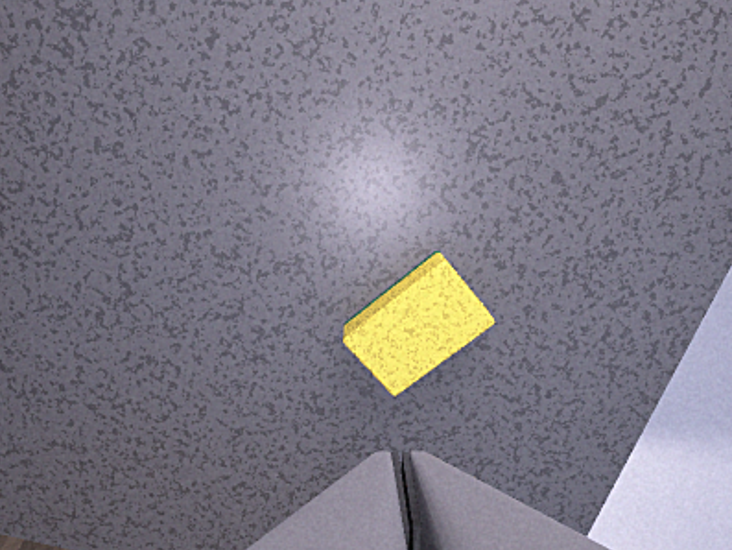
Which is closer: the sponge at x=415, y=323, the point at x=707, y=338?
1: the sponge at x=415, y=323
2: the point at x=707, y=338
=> 1
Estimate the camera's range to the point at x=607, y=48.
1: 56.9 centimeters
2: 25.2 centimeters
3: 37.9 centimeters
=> 3
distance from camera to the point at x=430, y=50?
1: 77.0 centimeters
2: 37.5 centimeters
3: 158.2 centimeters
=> 2
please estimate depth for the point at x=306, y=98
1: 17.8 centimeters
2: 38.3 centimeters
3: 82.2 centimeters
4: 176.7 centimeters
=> 2
